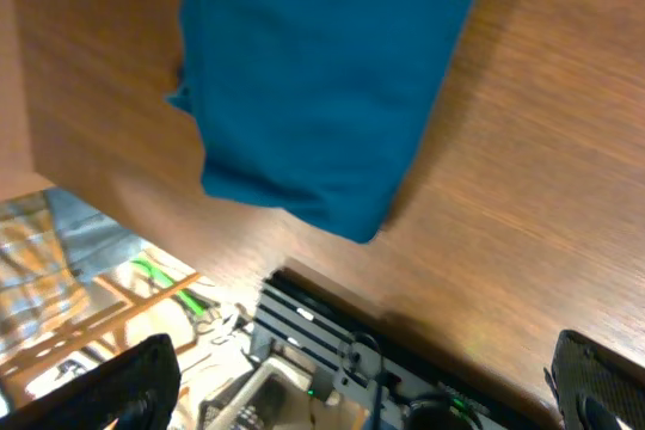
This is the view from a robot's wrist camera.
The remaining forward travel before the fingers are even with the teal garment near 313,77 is 18.9 centimeters.
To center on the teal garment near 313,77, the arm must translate left.
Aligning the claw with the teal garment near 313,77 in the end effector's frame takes 3.5 centimeters left and 4.3 centimeters up.
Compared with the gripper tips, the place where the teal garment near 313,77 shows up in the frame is higher.
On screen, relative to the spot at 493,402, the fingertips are higher.
